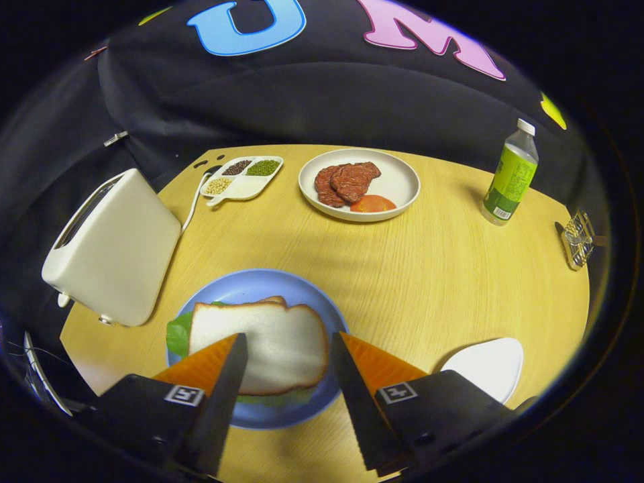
the white toaster at (115, 247) distance from viewpoint	173 mm
additional distance the spot at (280, 254) beyond the spot at (202, 297)	71 mm
nearest pick (the spot at (124, 184), the white plate at (393, 174))	the spot at (124, 184)
nearer the camera, the blue plate at (253, 285) or the spot at (272, 136)	the blue plate at (253, 285)
lens-to-spot at (397, 141) distance	455 mm
